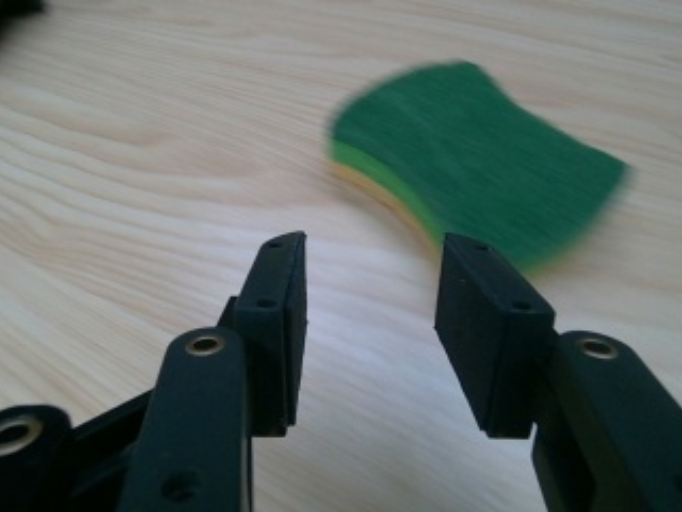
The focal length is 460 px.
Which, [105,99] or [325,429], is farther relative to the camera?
[105,99]

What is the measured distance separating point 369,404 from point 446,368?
0.091 feet

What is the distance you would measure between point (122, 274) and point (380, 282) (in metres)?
0.099

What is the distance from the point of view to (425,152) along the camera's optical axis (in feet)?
0.554

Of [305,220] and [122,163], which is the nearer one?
[305,220]

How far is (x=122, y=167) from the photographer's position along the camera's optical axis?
211 mm

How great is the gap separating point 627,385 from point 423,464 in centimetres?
8.5

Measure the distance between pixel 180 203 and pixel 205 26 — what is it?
14.8 centimetres

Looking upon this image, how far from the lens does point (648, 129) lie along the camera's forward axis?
0.704 feet

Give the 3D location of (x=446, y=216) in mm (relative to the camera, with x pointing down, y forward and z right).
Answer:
(-13, 156, 35)

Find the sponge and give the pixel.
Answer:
(480,178)

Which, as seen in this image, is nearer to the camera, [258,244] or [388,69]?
[258,244]

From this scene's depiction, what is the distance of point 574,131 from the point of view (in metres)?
0.216

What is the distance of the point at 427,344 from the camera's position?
0.156m

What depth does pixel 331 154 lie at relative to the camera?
7.35 inches

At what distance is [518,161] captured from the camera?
0.168 m

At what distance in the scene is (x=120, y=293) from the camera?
172 millimetres

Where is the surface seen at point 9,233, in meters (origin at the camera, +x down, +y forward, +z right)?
(-0.009, 0.191, -0.138)
